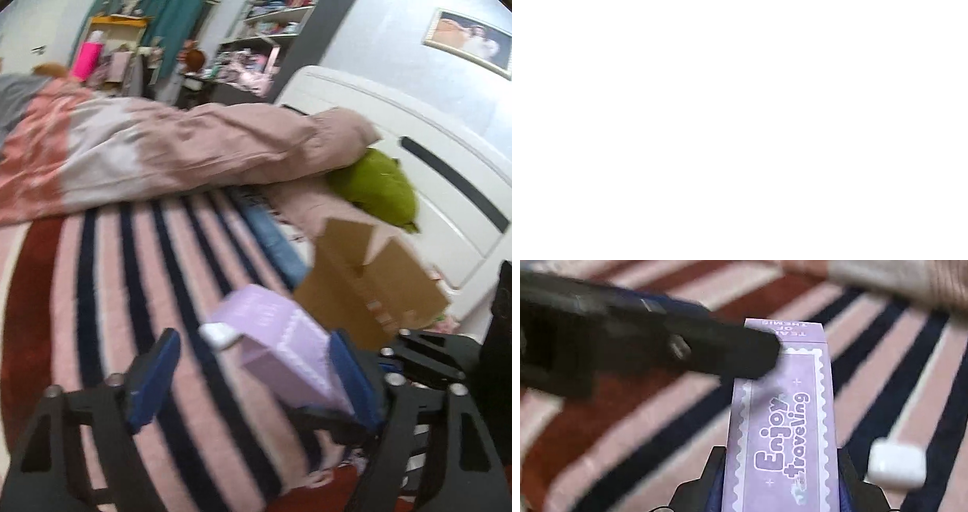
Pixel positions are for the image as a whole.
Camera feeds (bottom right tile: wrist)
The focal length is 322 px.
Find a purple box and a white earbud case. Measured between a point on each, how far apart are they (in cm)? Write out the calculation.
Purple box: pixel (783, 435), depth ≈ 10.5 cm
White earbud case: pixel (897, 463), depth ≈ 24.8 cm
Difference in the image plane ≈ 11.3 cm
Depth difference = 24.8 − 10.5 = 14.3 cm
Straight-line distance = √(difference in the image plane² + depth difference²) = √(11.3² + 14.3²) = 18.2 cm
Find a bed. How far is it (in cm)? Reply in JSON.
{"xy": [958, 374], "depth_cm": 36.6}
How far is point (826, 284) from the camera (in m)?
0.512
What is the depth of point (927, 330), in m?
0.436
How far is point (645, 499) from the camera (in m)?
0.234
